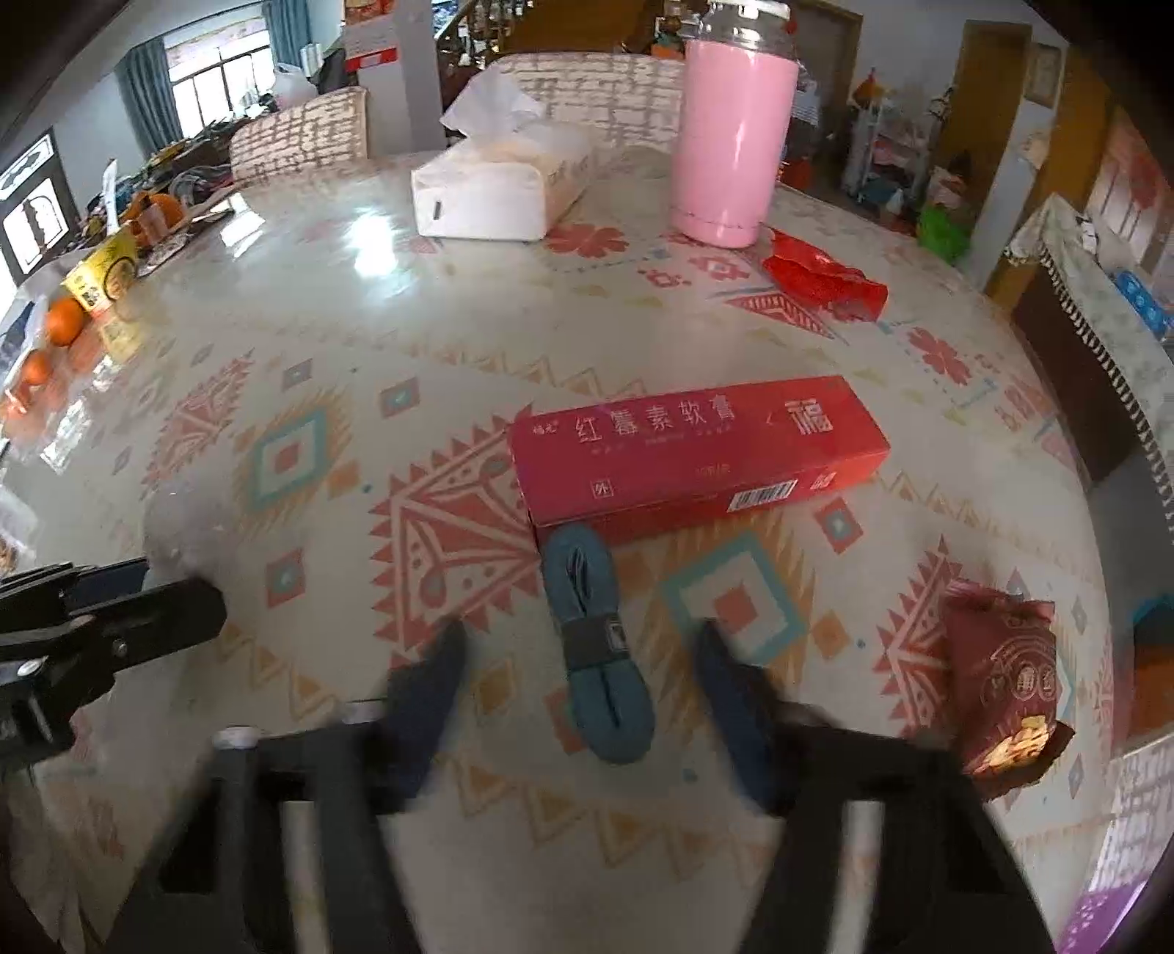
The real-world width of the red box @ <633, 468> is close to 4.4 cm.
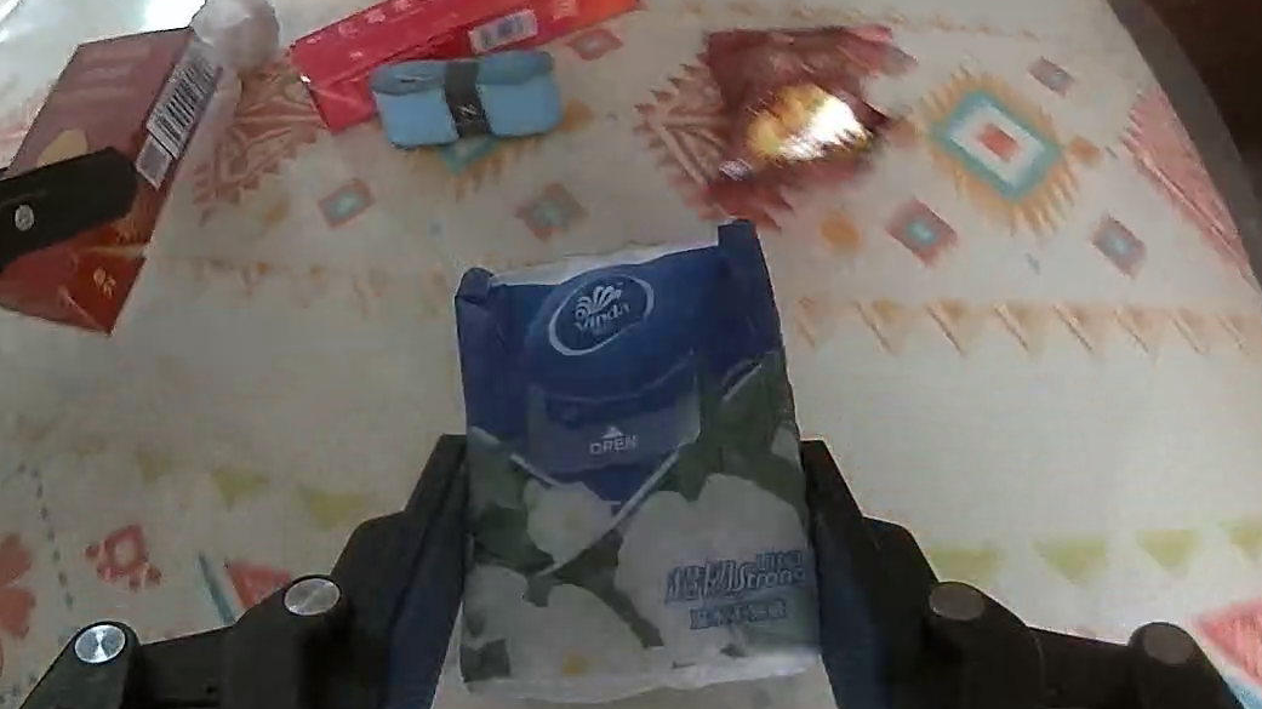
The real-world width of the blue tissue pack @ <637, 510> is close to 4.9 cm.
